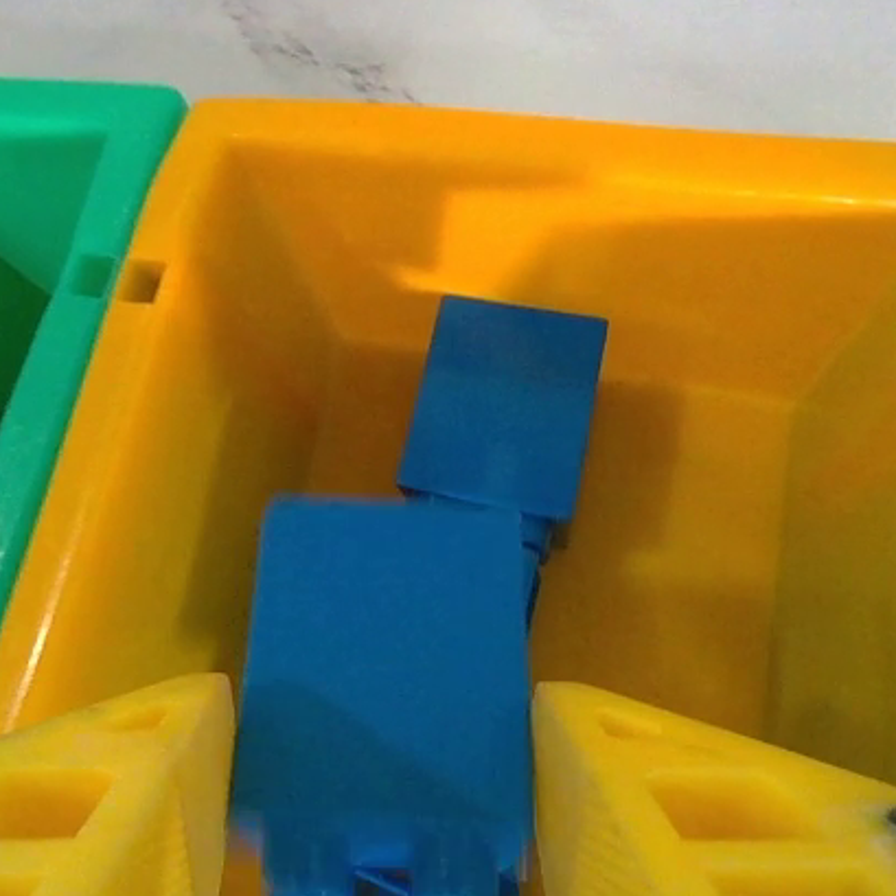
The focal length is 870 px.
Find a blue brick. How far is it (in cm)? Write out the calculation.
Position in the image: (498, 437)
Edges: (420, 389), (588, 423)
Span in the image = sqrt((588 - 420)^2 + (423 - 389)^2) = 171 px
Real span: about 3.0 cm
Distance from the camera = focal length * real span / span in the image = 870 * 3.0 / 171 = 15.3 cm
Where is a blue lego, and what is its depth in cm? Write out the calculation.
Position in the image: (382, 756)
Edges: (381, 868), (386, 502)
Span in the image = sqrt((386 - 381)^2 + (868 - 502)^2) = 366 px
Real span: about 4.1 cm
Distance from the camera = focal length * real span / span in the image = 870 * 4.1 / 366 = 9.7 cm
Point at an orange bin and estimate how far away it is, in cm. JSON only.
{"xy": [800, 564], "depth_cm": 15.4}
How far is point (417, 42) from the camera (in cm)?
22.9
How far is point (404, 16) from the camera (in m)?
0.233
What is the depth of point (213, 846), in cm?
8.5
